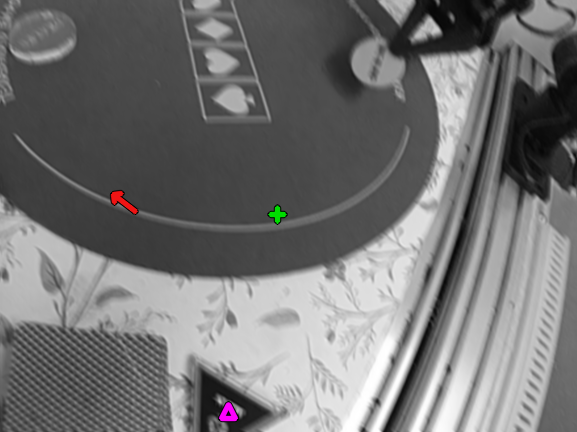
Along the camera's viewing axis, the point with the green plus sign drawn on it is 32.2 centimetres out.
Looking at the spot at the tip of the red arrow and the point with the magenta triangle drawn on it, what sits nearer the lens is the point with the magenta triangle drawn on it.
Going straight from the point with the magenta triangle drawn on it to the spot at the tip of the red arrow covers 16.0 centimetres.
